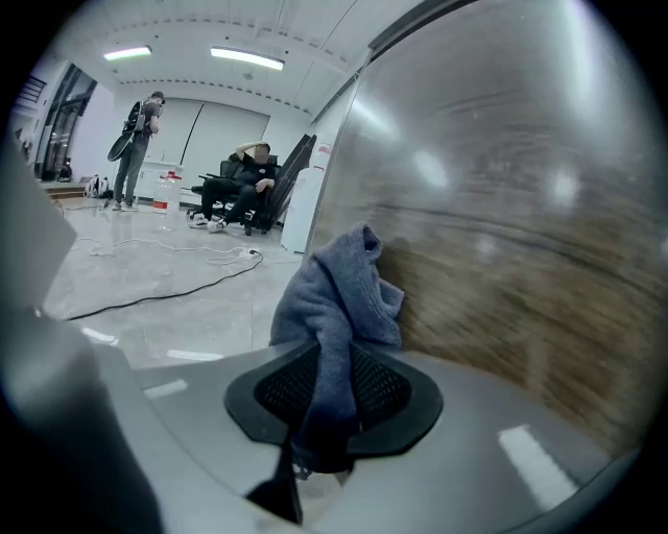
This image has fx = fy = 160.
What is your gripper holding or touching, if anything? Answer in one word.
Cloth
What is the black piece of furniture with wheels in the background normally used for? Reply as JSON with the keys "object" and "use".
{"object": "office chair", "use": "sitting"}
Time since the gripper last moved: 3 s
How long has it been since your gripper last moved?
3 seconds
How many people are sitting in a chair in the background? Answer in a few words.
One person
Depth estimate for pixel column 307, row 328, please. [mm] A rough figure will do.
Approx. 107mm.
